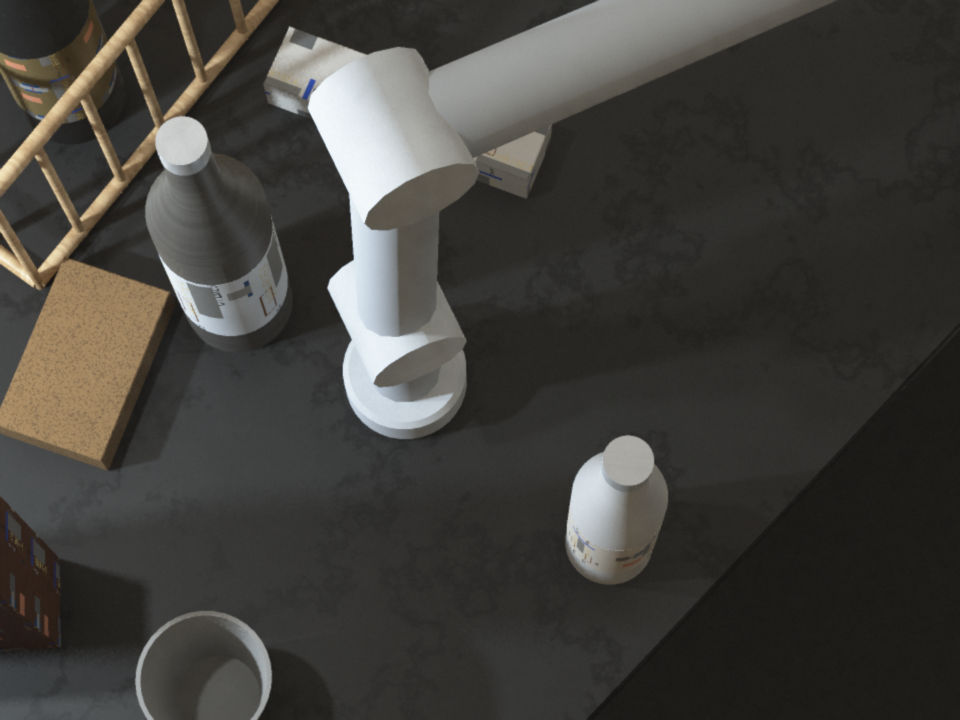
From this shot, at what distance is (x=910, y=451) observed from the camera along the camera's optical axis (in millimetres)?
2286

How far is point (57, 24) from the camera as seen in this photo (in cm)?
144.4

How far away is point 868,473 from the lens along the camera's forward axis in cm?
227.9

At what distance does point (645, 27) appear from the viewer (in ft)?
3.81

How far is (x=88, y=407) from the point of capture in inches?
60.32

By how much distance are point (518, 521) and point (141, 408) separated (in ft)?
0.90

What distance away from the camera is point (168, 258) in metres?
1.40

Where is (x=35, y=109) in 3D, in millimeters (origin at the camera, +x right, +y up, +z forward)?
(-308, 174, 1561)

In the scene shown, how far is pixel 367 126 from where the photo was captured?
1118 millimetres

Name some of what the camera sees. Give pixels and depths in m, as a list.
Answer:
- cup (203, 670): 1.507 m

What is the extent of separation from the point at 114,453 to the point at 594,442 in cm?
33.1

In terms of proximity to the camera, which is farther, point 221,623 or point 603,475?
point 221,623

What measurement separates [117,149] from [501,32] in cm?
29.0

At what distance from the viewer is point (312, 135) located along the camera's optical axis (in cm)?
161.8

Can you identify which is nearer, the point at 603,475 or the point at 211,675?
the point at 603,475

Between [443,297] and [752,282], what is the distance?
0.910 feet

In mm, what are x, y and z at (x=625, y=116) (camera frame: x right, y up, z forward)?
(105, 175, 1621)

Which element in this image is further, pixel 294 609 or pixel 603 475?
pixel 294 609
